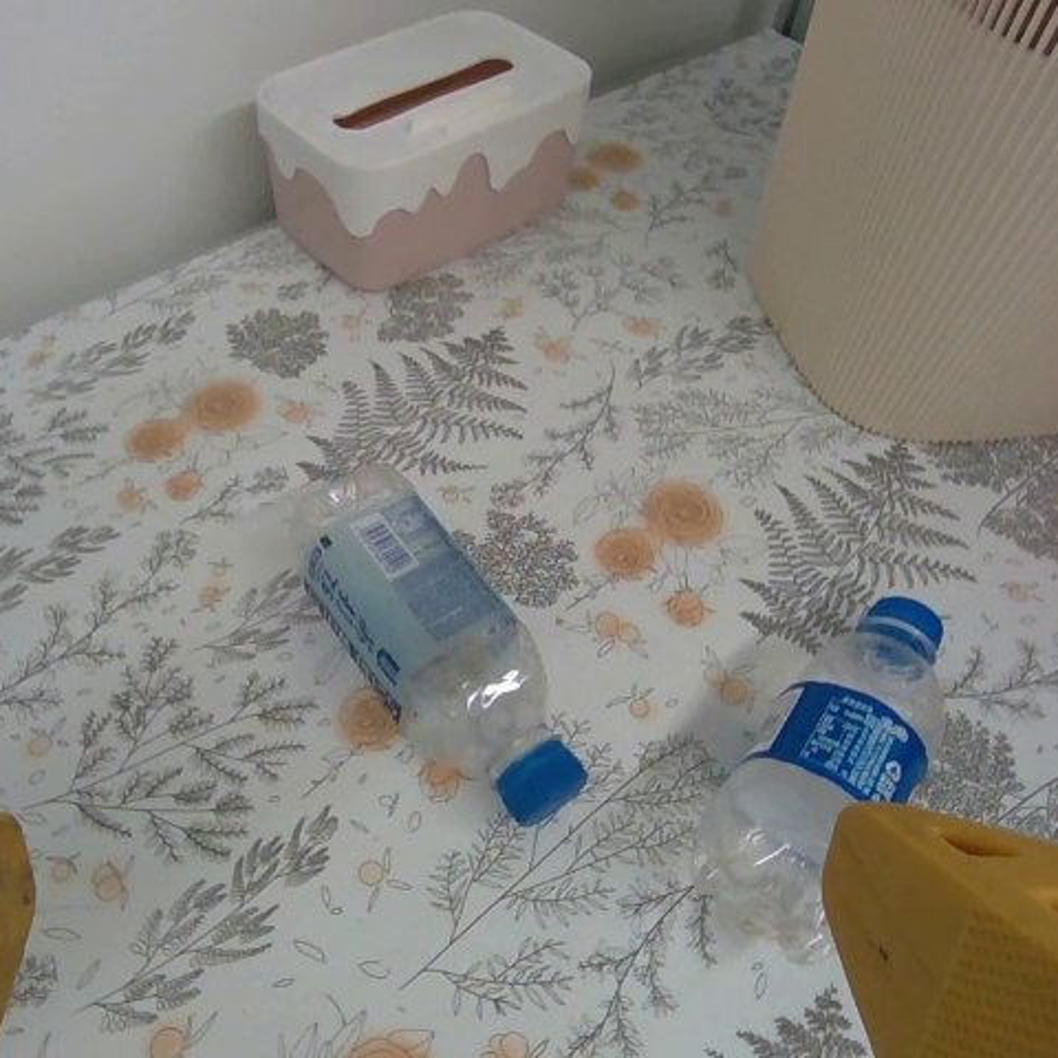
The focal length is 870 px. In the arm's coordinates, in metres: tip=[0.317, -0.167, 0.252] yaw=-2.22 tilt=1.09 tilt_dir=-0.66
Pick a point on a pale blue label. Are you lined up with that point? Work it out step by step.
Pale blue label: at (391, 583)
Going straight down, the gripper lands: below the picture
Error right in the picture ≈ -0.013 m
Error up in the picture ≈ 0.164 m
Picture right, in the arm's axes = (cos(yaw), sin(yaw)) = (cos(-2.22), sin(-2.22)) = (-0.605, -0.797)
Picture up, in the arm's axes = (-sin(yaw), cos(yaw)) = (0.797, -0.605)
Move = error right * picture right + error up * picture up = -0.013 * (-0.605, -0.797) + 0.164 * (0.797, -0.605) = (0.139, -0.089) m
Goal = tip + move = (0.317, -0.167) + (0.139, -0.089) = (0.456, -0.256) m
Length of the move = sqrt(0.139^2 + (-0.089)^2) = 0.165 m
Lined up (within 0.02 m)? 0.165 >= 0.02, so no
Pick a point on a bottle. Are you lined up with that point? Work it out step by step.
Bottle: at (435, 640)
Going straight down, the gripper lands: below the picture
Error right in the picture ≈ 0.005 m
Error up in the picture ≈ 0.138 m
Picture right, in the arm's axes = (cos(yaw), sin(yaw)) = (cos(-2.22), sin(-2.22)) = (-0.605, -0.797)
Picture up, in the arm's axes = (-sin(yaw), cos(yaw)) = (0.797, -0.605)
Move = error right * picture right + error up * picture up = 0.005 * (-0.605, -0.797) + 0.138 * (0.797, -0.605) = (0.107, -0.087) m
Goal = tip + move = (0.317, -0.167) + (0.107, -0.087) = (0.424, -0.254) m
Length of the move = sqrt(0.107^2 + (-0.087)^2) = 0.138 m
Lined up (within 0.02 m)? 0.138 >= 0.02, so no
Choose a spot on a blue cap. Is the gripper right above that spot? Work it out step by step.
Blue cap: at (538, 781)
Going straight down, the gripper lands: below the picture
Error right in the picture ≈ 0.042 m
Error up in the picture ≈ 0.088 m
Picture right, in the arm's axes = (cos(yaw), sin(yaw)) = (cos(-2.22), sin(-2.22)) = (-0.605, -0.797)
Picture up, in the arm's axes = (-sin(yaw), cos(yaw)) = (0.797, -0.605)
Move = error right * picture right + error up * picture up = 0.042 * (-0.605, -0.797) + 0.088 * (0.797, -0.605) = (0.045, -0.087) m
Goal = tip + move = (0.317, -0.167) + (0.045, -0.087) = (0.362, -0.254) m
Length of the move = sqrt(0.045^2 + (-0.087)^2) = 0.098 m
Lined up (within 0.02 m)? 0.098 >= 0.02, so no
